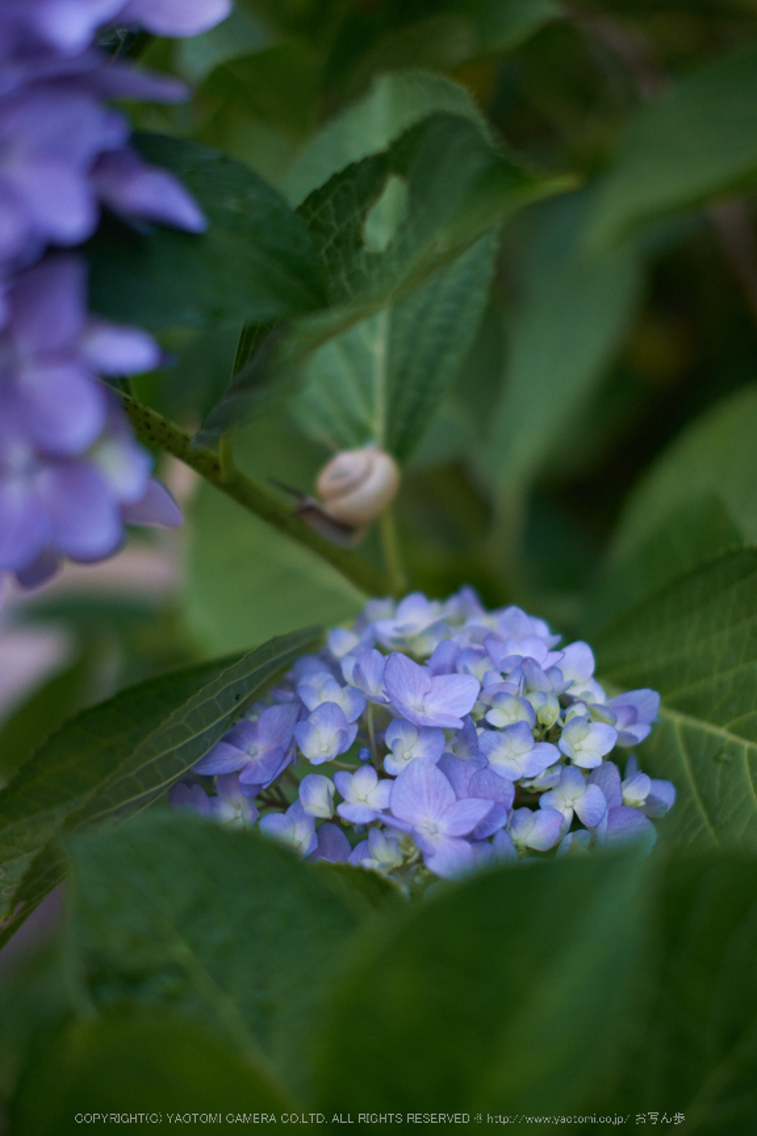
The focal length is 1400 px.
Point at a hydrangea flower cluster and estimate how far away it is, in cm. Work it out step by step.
Position in the image: (435, 746)
Endpoints: (195, 765), (644, 738)
Size in the image = √((644 - 195)² + (765 - 738)²) = 450 px
Physical size ≈ 10.8 cm
Distance from the camera = focal length × physical size / size in the image = 1400 × 10.8 / 450 = 33.6 cm
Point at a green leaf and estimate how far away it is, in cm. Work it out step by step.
Position in the image: (410, 253)
Endpoints: (197, 437), (486, 142)
Size in the image = √((486 - 197)² + (437 - 142)²) = 413 px
Physical size ≈ 9.1 cm
Distance from the camera = focal length × physical size / size in the image = 1400 × 9.1 / 413 = 30.8 cm
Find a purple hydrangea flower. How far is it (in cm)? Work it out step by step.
Position in the image: (436, 817)
Endpoints: (408, 767), (465, 868)
Size in the image = √((465 - 408)² + (868 - 767)²) = 116 px
Physical size ≈ 2.6 cm
Distance from the camera = focal length × physical size / size in the image = 1400 × 2.6 / 116 = 31.4 cm
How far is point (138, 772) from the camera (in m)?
0.329
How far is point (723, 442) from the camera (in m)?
0.481
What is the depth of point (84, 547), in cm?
28.0
